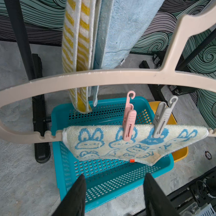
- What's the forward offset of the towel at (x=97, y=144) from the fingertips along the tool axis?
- 9.8 centimeters
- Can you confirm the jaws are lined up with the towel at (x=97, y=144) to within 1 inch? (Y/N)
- N
